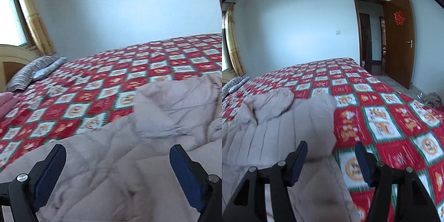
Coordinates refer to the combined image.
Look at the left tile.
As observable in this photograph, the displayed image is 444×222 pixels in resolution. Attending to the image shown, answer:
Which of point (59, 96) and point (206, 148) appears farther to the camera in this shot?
point (59, 96)

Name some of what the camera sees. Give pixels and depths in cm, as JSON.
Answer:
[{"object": "striped pillow", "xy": [30, 72], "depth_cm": 118.9}]

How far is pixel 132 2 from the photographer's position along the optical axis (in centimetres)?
172.8

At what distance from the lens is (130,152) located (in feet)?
0.84

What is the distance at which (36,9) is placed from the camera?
1.46 metres

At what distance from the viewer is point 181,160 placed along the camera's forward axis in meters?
0.09

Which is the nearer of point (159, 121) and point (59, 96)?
point (159, 121)

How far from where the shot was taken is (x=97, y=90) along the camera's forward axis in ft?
2.06

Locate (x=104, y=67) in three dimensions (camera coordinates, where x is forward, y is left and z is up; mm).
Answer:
(859, 36, 247)

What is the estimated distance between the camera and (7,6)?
1.30 m

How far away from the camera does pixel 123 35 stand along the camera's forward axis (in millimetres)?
2022

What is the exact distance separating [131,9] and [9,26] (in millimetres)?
1641

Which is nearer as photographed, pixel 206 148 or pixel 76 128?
pixel 206 148

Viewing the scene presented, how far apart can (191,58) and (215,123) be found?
0.50 meters

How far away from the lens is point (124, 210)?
0.532ft

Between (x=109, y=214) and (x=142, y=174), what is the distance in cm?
7.6

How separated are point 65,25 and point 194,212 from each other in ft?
8.46

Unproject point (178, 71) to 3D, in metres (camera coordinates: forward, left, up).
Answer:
(0.534, -0.256, 0.148)
